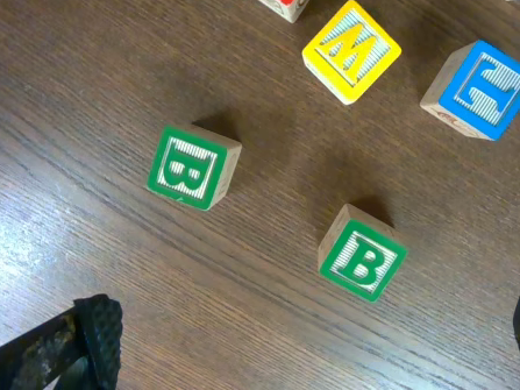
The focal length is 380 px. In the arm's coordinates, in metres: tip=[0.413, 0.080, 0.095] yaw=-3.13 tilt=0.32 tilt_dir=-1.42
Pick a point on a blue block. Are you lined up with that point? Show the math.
Blue block: at (490, 87)
Going straight down, the gripper lands at: (313, 219)
Gap right in the picture ≈ 0.071 m
Gap up in the picture ≈ 0.064 m
Picture right, in the arm's axes = (cos(yaw), sin(yaw)) = (cos(-3.13), sin(-3.13)) = (-1.000, -0.012)
Picture up, in the arm's axes = (-sin(yaw), cos(yaw)) = (0.012, -1.000)
Move = gap right · picture right + gap up · picture up = 0.071 · (-1.000, -0.012) + 0.064 · (0.012, -1.000) = (-0.070, -0.065) m
New position = tip + move = (0.413, 0.080) + (-0.070, -0.065) = (0.343, 0.015) m
Distance to move = √((-0.070)² + (-0.065)²) = 0.096 m
Lined up (within 0.02 m)? 0.096 ≥ 0.02, so no
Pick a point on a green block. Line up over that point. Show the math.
Green block: at (364, 257)
Going straight down, the gripper lands at: (313, 219)
Gap right in the picture ≈ 0.023 m
Gap up in the picture ≈ -0.009 m
Picture right, in the arm's axes = (cos(yaw), sin(yaw)) = (cos(-3.13), sin(-3.13)) = (-1.000, -0.012)
Picture up, in the arm's axes = (-sin(yaw), cos(yaw)) = (0.012, -1.000)
Move = gap right · picture right + gap up · picture up = 0.023 · (-1.000, -0.012) + (-0.009) · (0.012, -1.000) = (-0.023, 0.009) m
New position = tip + move = (0.413, 0.080) + (-0.023, 0.009) = (0.390, 0.089) m
Distance to move = √((-0.023)² + 0.009²) = 0.025 m
Lined up already (within 0.02 m)? 0.025 ≥ 0.02, so no
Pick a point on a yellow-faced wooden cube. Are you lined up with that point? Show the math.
Yellow-faced wooden cube: at (350, 51)
Going straight down, the gripper lands at: (313, 219)
Gap right in the picture ≈ 0.014 m
Gap up in the picture ≈ 0.078 m
Picture right, in the arm's axes = (cos(yaw), sin(yaw)) = (cos(-3.13), sin(-3.13)) = (-1.000, -0.012)
Picture up, in the arm's axes = (-sin(yaw), cos(yaw)) = (0.012, -1.000)
Move = gap right · picture right + gap up · picture up = 0.014 · (-1.000, -0.012) + 0.078 · (0.012, -1.000) = (-0.013, -0.078) m
New position = tip + move = (0.413, 0.080) + (-0.013, -0.078) = (0.400, 0.002) m
Distance to move = √((-0.013)² + (-0.078)²) = 0.079 m
Lined up (within 0.02 m)? 0.079 ≥ 0.02, so no
